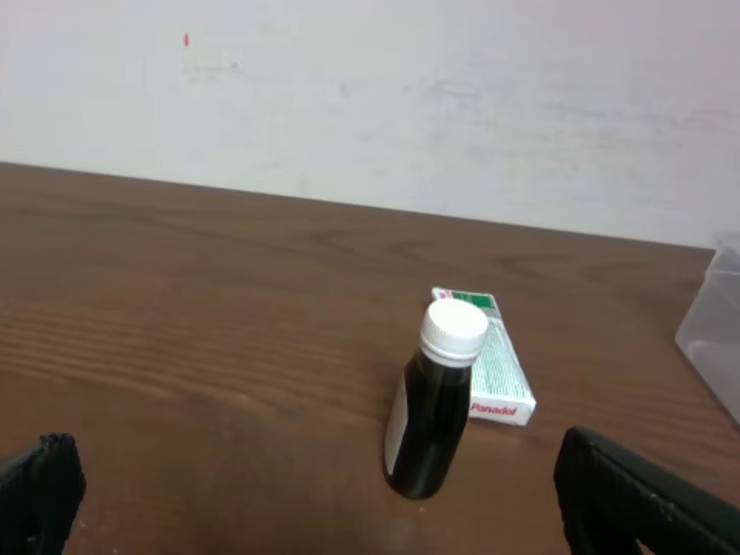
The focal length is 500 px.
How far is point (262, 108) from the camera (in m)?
0.569
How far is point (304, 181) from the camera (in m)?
0.611
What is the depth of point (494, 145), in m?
0.563
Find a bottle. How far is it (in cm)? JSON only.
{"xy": [429, 418], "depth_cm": 25.0}
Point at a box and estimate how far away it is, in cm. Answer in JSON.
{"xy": [737, 333], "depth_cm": 36.6}
